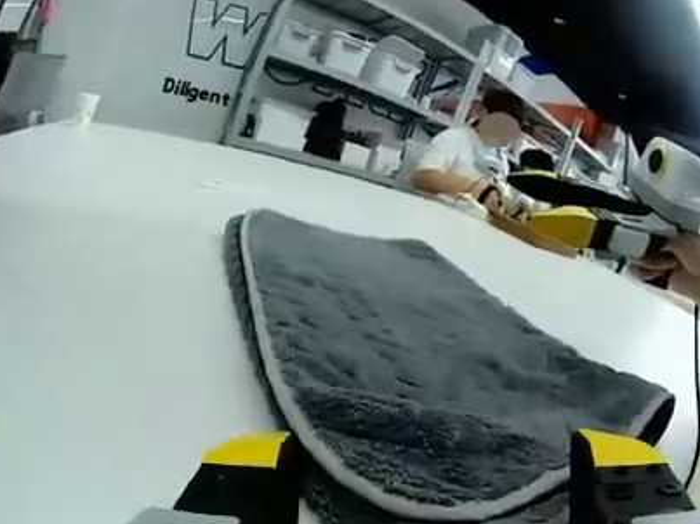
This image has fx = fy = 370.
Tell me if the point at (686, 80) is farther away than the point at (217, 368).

yes

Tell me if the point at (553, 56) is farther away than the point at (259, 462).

yes

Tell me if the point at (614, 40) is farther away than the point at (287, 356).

yes

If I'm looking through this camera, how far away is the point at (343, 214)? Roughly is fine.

~60 centimeters

